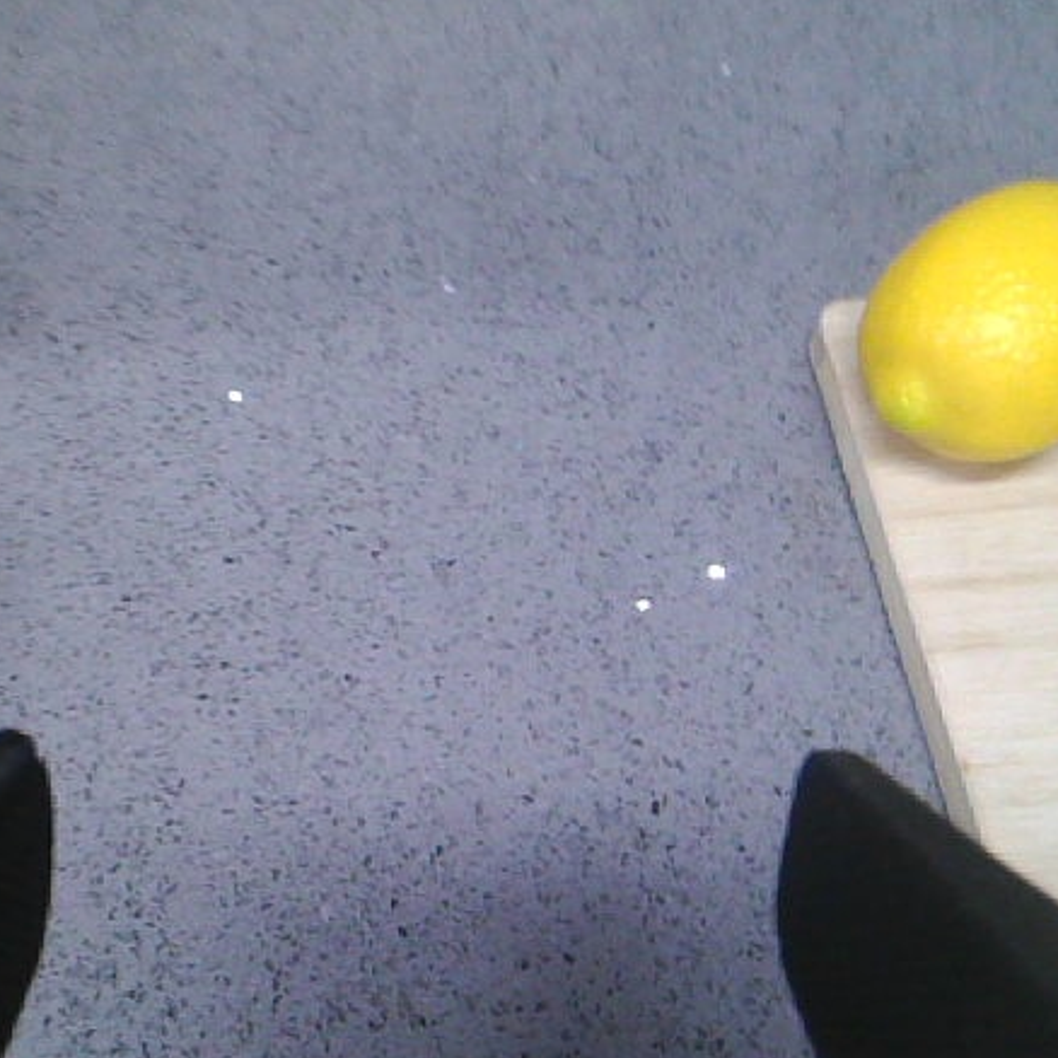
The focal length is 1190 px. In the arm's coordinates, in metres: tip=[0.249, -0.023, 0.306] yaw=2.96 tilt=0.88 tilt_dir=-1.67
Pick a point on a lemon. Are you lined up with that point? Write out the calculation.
Lemon: pixel (1008, 324)
Where the gripper would land if it went straight down: (472, 1038)
Gap right in the picture ≈ 0.134 m
Gap up in the picture ≈ 0.155 m
Picture right, in the arm's axes = (cos(yaw), sin(yaw)) = (cos(2.96), sin(2.96)) = (-0.984, 0.181)
Picture up, in the arm's axes = (-sin(yaw), cos(yaw)) = (-0.181, -0.984)
Move = gap right · picture right + gap up · picture up = 0.134 · (-0.984, 0.181) + 0.155 · (-0.181, -0.984) = (-0.160, -0.128) m
New position = tip + move = (0.249, -0.023) + (-0.160, -0.128) = (0.089, -0.151) m
Distance to move = √((-0.160)² + (-0.128)²) = 0.205 m
Lined up (within 0.02 m)? 0.205 ≥ 0.02, so no
